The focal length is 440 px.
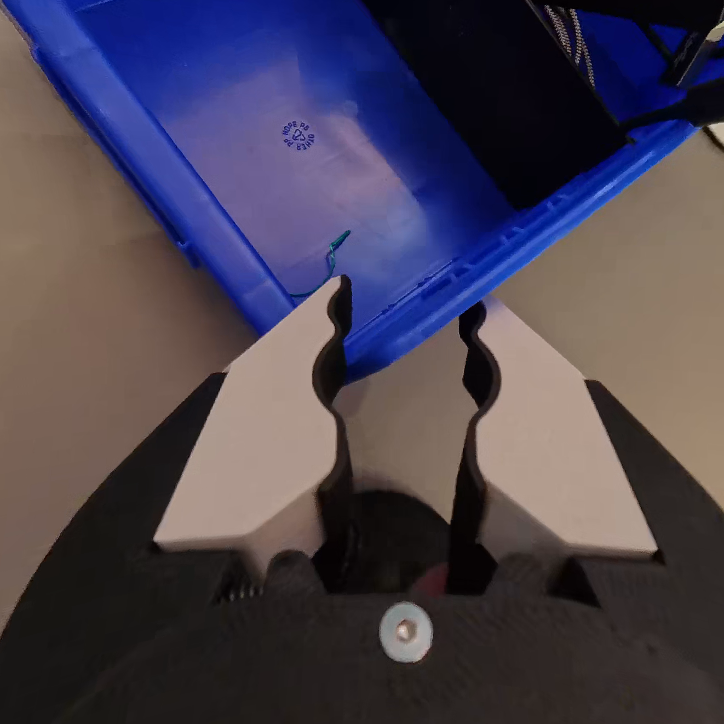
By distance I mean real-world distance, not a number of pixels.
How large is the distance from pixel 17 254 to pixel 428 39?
19.9 centimetres

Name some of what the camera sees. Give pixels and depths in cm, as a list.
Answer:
- blue plastic bin [196,98]: 20.0 cm
- counter [674,343]: 23.5 cm

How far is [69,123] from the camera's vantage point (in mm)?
191

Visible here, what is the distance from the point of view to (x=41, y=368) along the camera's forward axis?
179 millimetres

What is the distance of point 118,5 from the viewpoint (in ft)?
0.650

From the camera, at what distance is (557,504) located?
6.7 centimetres

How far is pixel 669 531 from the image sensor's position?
6.2 centimetres

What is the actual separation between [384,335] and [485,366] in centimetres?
3.5

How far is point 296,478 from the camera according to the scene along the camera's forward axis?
0.074m

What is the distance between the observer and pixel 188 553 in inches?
2.61

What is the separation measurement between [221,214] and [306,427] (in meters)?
0.093

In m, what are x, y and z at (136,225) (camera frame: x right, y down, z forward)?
(-0.092, -0.058, 0.191)

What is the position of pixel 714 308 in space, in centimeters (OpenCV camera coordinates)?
(21.4, -3.3, 24.4)

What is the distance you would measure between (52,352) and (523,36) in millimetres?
219

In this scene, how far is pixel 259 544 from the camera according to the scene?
6.7cm
